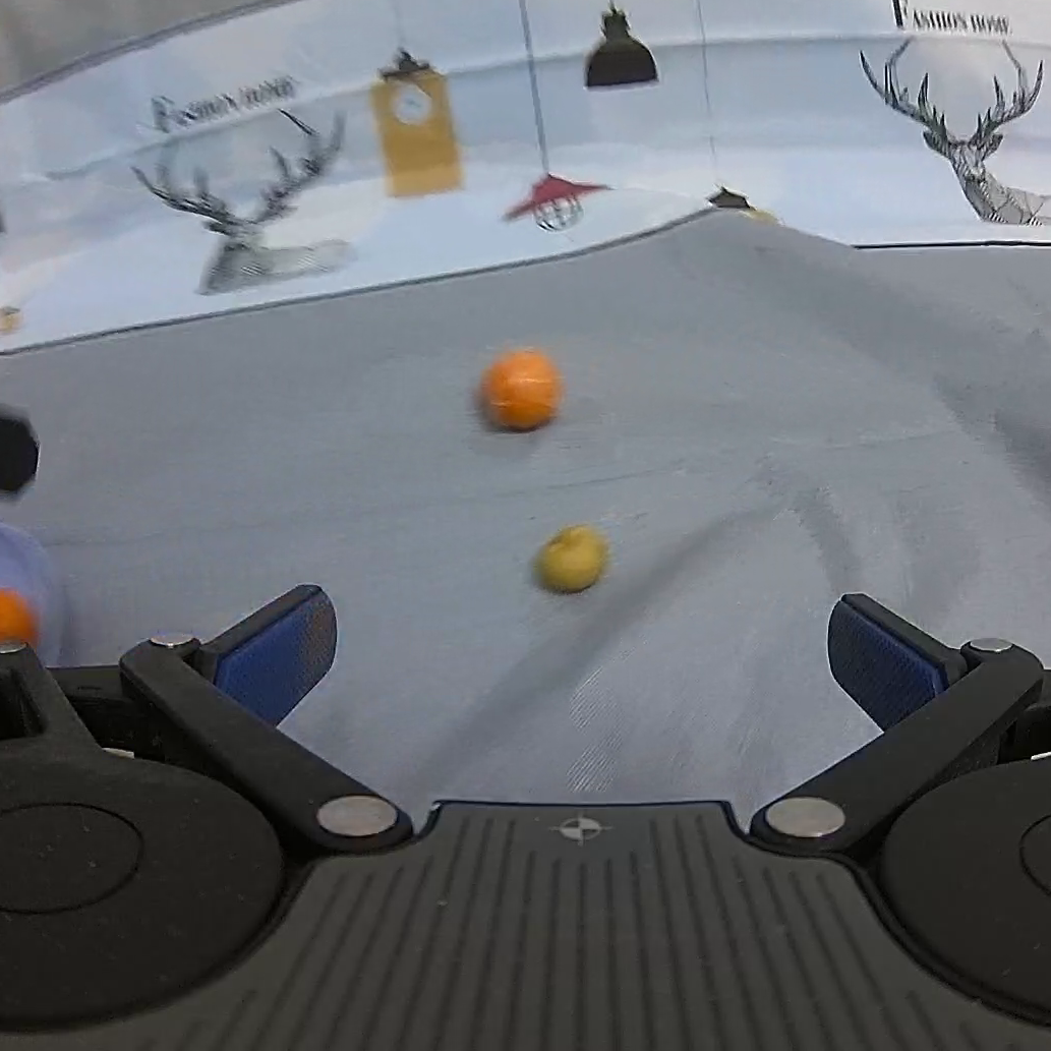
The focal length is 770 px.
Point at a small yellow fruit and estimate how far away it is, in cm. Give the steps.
Position in the image: (571, 557)
Endpoints: (544, 589), (600, 533)
Apparent size = sqrt((600 - 544)**2 + (589 - 533)**2) = 79 px
True size ~ 3.1 cm
Depth = focal length * true size / apparent size = 770 * 3.1 / 79 = 30.2 cm
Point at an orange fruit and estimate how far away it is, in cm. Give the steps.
Position in the image: (522, 389)
Endpoints: (477, 390), (563, 390)
Apparent size = 563 - 477 = 86 px
True size ~ 4.2 cm
Depth = focal length * true size / apparent size = 770 * 4.2 / 86 = 37.6 cm
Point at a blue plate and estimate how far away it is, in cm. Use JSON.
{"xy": [26, 562], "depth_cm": 27.8}
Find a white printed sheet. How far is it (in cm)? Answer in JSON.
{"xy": [693, 122], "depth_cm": 57.2}
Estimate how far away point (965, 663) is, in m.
0.088
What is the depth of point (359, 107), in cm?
55.1
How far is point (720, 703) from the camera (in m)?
0.245
